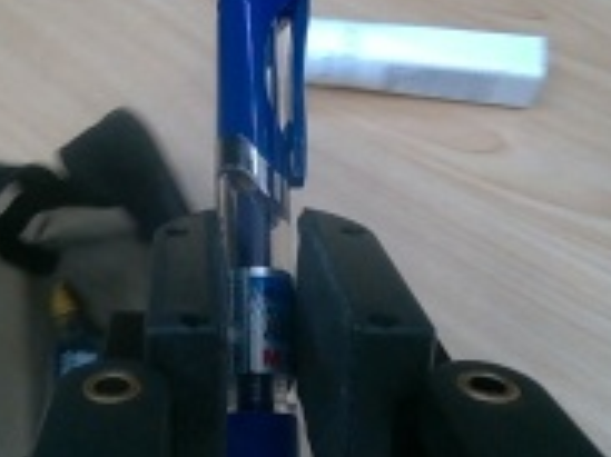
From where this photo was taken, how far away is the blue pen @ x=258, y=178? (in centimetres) 10.9 cm.
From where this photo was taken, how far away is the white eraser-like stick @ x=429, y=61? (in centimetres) 26.9 cm.
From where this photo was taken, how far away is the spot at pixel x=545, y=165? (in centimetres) 27.0 cm.
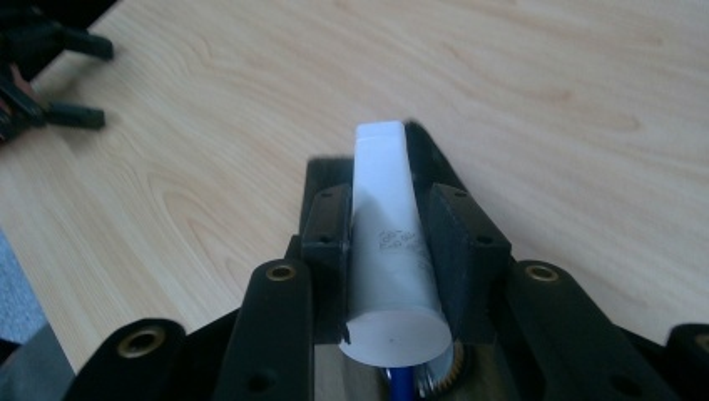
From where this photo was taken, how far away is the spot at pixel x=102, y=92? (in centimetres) 37.0 cm.
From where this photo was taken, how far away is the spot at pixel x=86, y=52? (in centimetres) 37.6 cm.
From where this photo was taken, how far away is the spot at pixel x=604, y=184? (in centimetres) 20.5 cm.
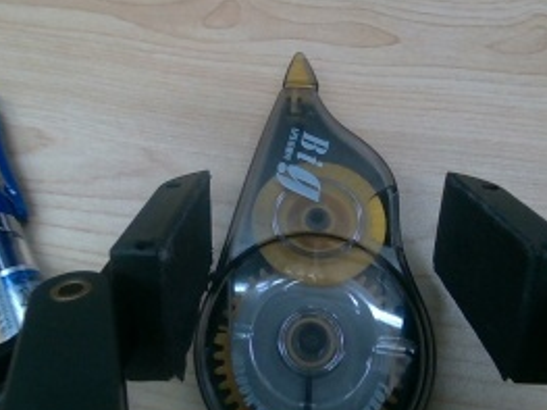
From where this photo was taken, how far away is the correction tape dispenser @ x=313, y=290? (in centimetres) 9.7 cm.
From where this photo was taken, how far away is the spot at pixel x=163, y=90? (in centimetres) 13.7 cm.
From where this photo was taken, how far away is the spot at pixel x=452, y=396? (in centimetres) 10.0 cm.
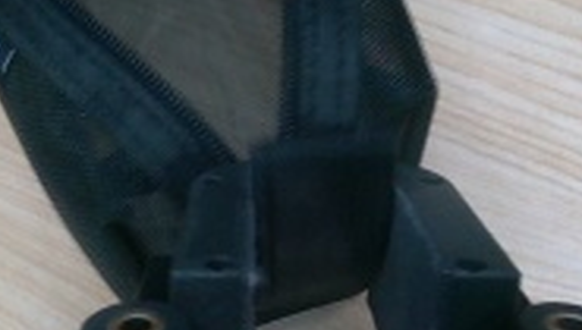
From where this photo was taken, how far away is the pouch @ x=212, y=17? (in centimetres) 21.9 cm.
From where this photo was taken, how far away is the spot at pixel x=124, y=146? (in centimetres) 10.2 cm.
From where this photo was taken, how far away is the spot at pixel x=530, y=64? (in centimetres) 20.4 cm.
